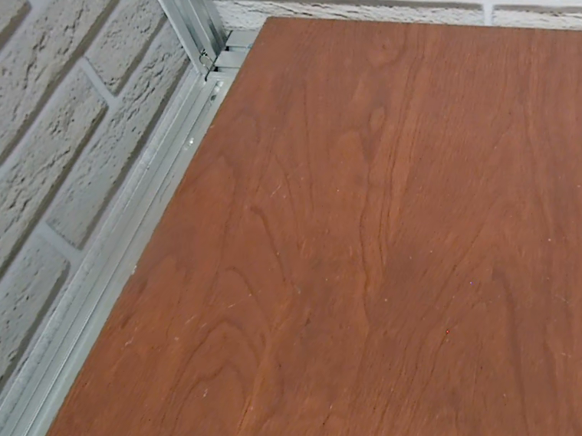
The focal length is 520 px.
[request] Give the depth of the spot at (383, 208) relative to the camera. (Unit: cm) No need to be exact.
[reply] about 39 centimetres
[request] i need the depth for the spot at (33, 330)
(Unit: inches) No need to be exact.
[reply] about 18 inches
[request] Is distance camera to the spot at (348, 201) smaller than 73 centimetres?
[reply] yes
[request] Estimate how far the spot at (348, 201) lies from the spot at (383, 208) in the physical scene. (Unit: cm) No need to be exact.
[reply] about 3 centimetres
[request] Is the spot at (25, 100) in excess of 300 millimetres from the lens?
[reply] yes
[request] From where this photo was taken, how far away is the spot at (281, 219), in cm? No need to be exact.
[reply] about 41 centimetres
